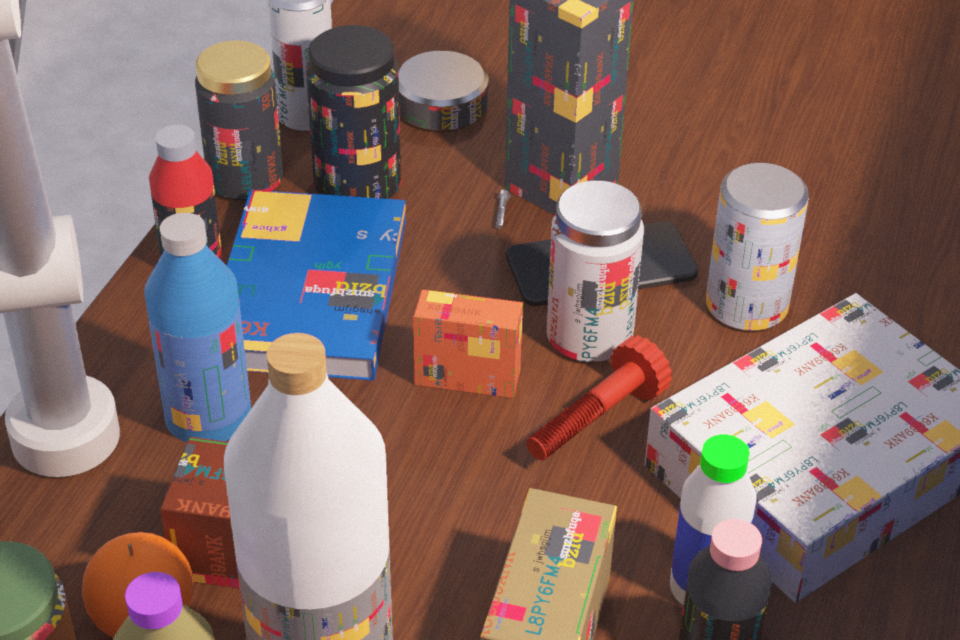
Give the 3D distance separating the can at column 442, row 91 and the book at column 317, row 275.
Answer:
0.8 feet
